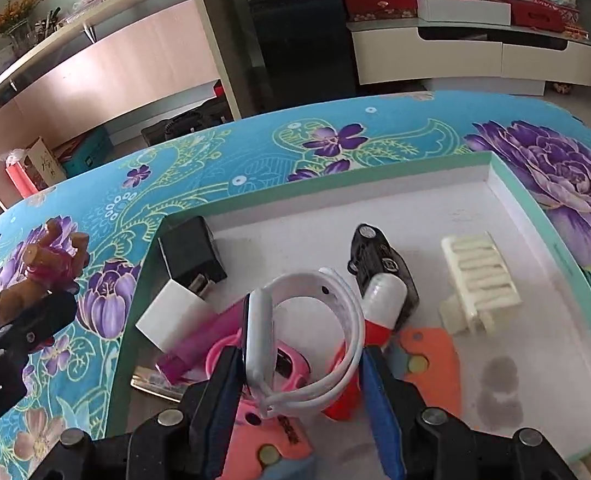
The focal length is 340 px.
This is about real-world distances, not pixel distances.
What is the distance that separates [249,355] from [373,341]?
0.065 meters

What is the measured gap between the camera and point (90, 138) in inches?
57.87

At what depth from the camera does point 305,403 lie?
0.350 feet

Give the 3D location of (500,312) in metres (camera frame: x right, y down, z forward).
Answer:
(0.097, 0.033, 0.134)

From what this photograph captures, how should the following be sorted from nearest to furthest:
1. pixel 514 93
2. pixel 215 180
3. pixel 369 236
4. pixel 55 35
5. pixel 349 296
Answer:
pixel 349 296 → pixel 369 236 → pixel 215 180 → pixel 55 35 → pixel 514 93

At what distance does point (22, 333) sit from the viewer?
0.347ft

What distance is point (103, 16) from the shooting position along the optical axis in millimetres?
1020

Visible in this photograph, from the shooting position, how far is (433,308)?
0.192m

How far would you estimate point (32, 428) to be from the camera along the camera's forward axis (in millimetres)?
181

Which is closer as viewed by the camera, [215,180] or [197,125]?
[215,180]

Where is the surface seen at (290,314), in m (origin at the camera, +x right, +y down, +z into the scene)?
(-0.003, 0.048, 0.213)

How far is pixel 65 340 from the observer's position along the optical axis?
243 millimetres

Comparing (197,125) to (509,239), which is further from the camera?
(197,125)

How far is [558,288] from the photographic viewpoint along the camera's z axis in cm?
17.0

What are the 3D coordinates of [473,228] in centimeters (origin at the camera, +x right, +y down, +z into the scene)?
(13.4, -1.1, 22.7)

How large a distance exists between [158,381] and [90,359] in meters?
0.098

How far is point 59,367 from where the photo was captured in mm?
222

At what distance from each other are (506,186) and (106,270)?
14.54 inches

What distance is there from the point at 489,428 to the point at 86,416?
0.868 ft

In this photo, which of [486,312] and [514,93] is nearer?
[486,312]

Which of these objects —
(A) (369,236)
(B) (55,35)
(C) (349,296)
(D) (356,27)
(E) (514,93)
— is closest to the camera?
(C) (349,296)

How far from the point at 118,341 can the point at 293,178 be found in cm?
21.3

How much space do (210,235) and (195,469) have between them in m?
0.216
